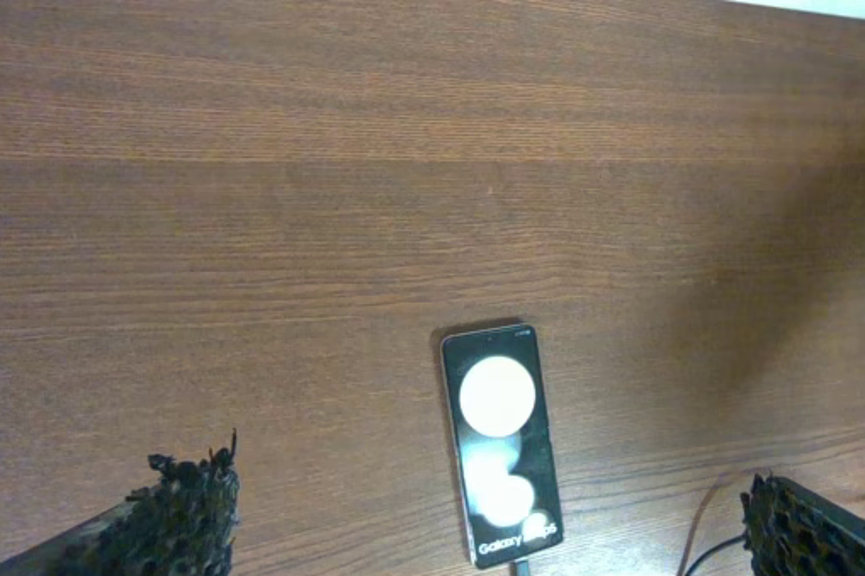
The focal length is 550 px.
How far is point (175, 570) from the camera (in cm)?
8.5
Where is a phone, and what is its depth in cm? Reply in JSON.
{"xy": [491, 355], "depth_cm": 39.1}
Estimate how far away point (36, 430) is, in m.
0.306
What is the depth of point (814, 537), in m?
0.081
